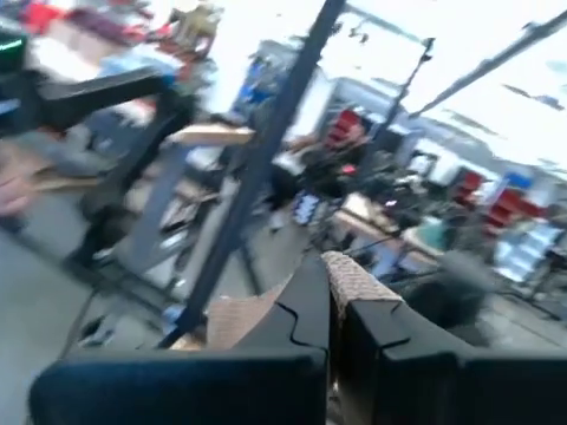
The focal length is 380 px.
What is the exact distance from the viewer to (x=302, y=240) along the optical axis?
12.780ft

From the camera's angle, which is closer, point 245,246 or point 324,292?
point 324,292

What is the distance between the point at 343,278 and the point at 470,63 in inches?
178.03

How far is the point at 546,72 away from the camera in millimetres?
3912

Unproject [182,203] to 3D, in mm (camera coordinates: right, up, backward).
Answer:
(-493, 44, -1875)

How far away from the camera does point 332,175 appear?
256.1 cm

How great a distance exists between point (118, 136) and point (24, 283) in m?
0.874

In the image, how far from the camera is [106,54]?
1662 millimetres

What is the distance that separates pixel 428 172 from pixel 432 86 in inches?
43.78

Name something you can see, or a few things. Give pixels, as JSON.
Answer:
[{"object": "strip", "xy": [245, 312]}]

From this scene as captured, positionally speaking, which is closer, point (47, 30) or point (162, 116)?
point (162, 116)

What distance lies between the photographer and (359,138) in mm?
3418

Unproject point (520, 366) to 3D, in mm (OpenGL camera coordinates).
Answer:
(21, -14, -34)

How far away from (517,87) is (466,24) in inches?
39.16

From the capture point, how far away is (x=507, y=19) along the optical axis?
3.532 metres

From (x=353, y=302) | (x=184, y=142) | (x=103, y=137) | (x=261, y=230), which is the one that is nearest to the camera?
(x=353, y=302)

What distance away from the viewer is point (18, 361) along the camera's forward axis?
138.9 centimetres

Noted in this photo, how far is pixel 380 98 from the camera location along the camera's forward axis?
11.503 feet
